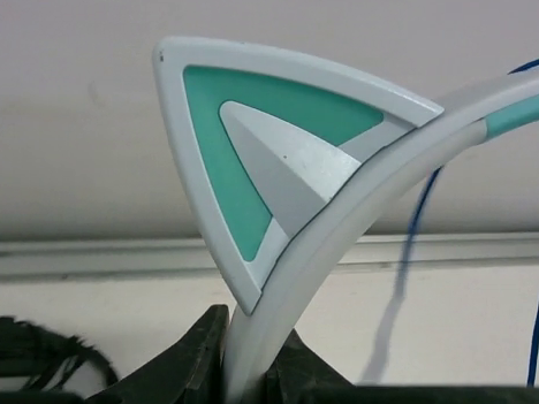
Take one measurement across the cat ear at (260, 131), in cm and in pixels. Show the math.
Real span ~ 4.7 cm
Edge pixels: (164, 40), (331, 199)
Span in pixels = sqrt((331 - 164)**2 + (199 - 40)**2) = 231 px
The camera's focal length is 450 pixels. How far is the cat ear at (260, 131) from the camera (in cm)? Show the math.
Distance = focal length * real span / span in pixels = 450 * 4.7 / 231 = 9.2 cm
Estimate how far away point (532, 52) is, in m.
0.37
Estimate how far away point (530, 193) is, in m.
0.59
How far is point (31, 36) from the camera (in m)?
0.30
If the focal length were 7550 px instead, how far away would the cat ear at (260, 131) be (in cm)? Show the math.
Distance = focal length * real span / span in pixels = 7550 * 4.7 / 231 = 153.6 cm
